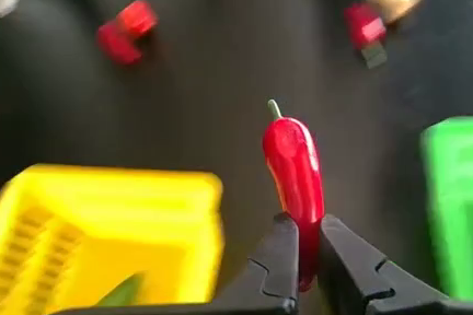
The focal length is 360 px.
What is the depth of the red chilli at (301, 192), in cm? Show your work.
Actual span ≈ 1.3 cm
Opposite edges: (279, 198), (322, 187)
Span in the image = √((322 - 279)² + (198 - 187)²) = 44 px
Depth = focal length · actual span / span in the image = 360 · 1.3 / 44 = 10.6 cm
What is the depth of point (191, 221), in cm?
19.2
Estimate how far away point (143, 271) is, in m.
0.207
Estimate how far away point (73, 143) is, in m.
0.276
